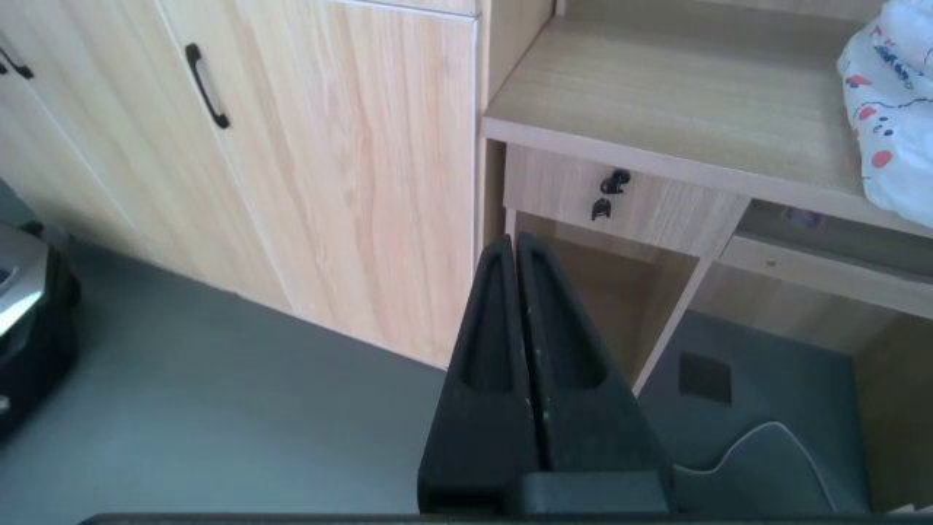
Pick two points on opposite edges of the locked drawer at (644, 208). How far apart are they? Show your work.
Actual size ~ 25.7 cm
Opposite edges: (506, 176), (731, 229)
Size in pixels = sqrt((731 - 506)**2 + (229 - 176)**2) = 231 px
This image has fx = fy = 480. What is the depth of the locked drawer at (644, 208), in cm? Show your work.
Depth = focal length * actual size / size in pixels = 480 * 25.7 / 231 = 53.4 cm
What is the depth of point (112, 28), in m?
0.603
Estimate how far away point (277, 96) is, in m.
0.586
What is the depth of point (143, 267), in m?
1.126
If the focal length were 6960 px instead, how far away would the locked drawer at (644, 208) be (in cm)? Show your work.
Depth = focal length * actual size / size in pixels = 6960 * 25.7 / 231 = 774.3 cm
